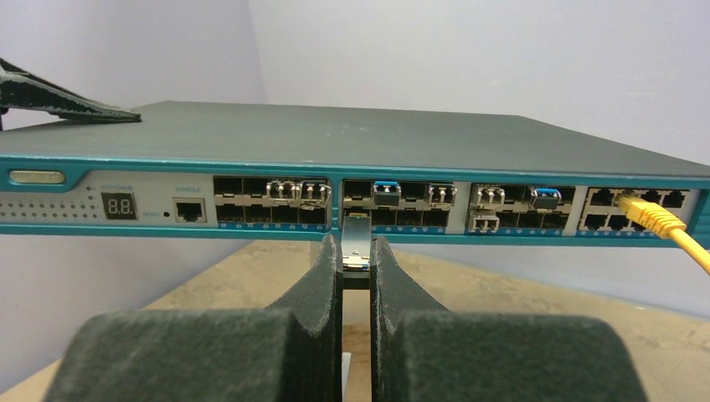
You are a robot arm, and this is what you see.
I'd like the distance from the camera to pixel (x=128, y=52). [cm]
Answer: 55.5
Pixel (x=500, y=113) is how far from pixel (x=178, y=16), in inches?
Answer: 22.0
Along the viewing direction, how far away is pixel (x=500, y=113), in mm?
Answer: 557
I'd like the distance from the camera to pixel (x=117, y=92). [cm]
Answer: 55.0
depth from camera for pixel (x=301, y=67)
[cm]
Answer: 72.5
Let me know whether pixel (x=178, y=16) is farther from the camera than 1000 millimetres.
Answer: no
